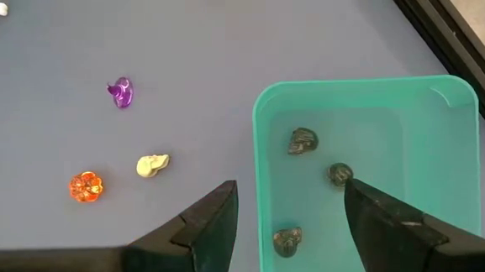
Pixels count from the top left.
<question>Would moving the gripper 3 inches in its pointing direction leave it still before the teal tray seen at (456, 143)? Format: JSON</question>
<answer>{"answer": false}</answer>
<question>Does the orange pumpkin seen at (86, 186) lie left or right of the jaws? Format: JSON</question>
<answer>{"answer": "left"}</answer>
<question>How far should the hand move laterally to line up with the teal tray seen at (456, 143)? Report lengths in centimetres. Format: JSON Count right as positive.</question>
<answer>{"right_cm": 10.3}</answer>
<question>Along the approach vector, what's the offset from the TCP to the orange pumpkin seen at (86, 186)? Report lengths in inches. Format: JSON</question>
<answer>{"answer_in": 3.6}</answer>
